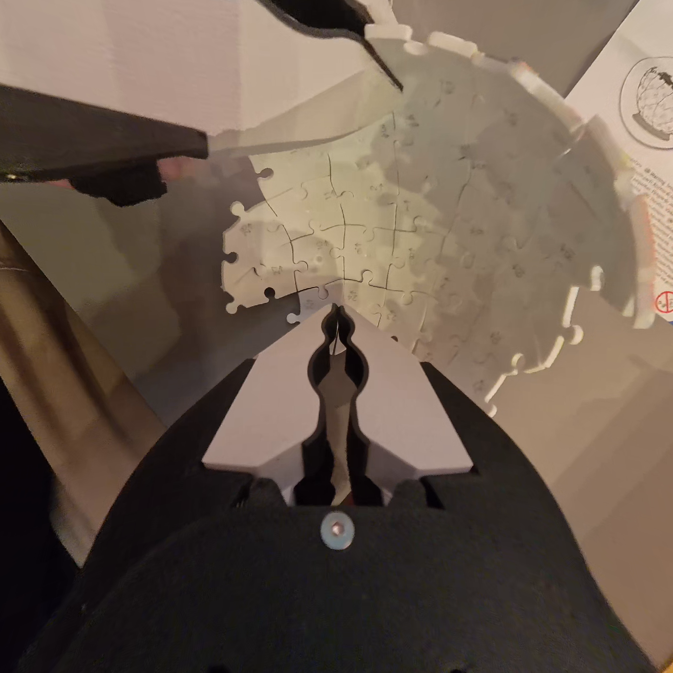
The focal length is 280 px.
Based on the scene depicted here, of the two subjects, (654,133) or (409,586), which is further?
(654,133)

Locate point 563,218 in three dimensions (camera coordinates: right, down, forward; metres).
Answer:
(0.062, -0.032, 0.078)

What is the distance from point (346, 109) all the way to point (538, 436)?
18.1cm

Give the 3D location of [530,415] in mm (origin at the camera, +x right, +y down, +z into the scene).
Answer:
(108, 44, 158)

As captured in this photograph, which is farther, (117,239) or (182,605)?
(117,239)

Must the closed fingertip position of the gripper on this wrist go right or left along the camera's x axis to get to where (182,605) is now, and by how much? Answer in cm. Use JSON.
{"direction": "left", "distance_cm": 2.3}

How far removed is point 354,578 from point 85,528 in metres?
0.207

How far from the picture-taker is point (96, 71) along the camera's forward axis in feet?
0.162

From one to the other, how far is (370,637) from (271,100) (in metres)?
0.097

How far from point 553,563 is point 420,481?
2.5 cm

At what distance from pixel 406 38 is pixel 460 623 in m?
0.108

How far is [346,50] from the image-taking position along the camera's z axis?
0.063 meters

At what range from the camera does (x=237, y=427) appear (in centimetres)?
7.3

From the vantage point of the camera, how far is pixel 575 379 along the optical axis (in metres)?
0.157

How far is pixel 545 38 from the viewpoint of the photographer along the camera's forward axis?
15.0 cm

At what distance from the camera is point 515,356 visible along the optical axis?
10.2 cm

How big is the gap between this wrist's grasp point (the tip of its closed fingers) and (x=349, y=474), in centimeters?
9.2

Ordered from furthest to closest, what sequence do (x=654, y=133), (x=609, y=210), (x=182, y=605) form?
(x=654, y=133)
(x=609, y=210)
(x=182, y=605)

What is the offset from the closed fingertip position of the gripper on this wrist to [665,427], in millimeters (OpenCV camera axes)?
(183, 65, 5)

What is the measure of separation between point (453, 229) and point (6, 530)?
10.34 inches

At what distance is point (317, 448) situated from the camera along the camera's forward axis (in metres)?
0.073

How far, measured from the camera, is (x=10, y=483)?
0.489 feet

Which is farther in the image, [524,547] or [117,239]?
[117,239]

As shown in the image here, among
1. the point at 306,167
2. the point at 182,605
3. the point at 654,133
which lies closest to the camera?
the point at 182,605

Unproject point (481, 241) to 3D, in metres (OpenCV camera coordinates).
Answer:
(0.057, -0.037, 0.110)

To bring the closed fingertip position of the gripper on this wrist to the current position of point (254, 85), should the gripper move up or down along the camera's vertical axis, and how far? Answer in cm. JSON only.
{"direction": "up", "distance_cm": 3.8}

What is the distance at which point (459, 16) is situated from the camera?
0.491 feet
